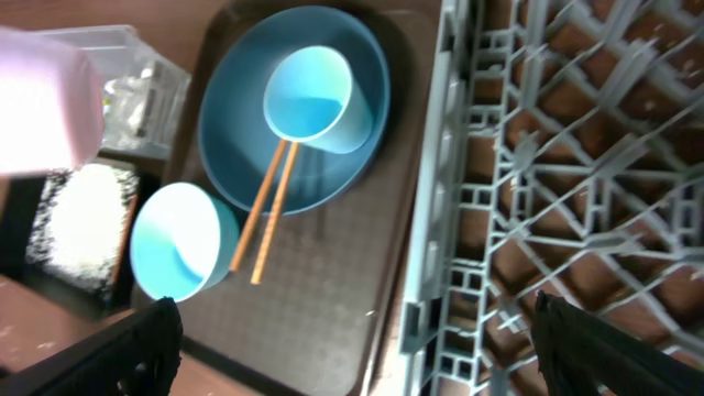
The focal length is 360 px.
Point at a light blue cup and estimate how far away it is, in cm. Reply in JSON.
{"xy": [316, 109], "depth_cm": 33.1}
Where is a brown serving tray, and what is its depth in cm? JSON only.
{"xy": [292, 328], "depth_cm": 34.6}
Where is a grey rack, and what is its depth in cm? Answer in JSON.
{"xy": [480, 54], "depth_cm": 30.2}
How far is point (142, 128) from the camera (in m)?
0.39
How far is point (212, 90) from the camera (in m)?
0.37
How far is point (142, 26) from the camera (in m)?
0.51
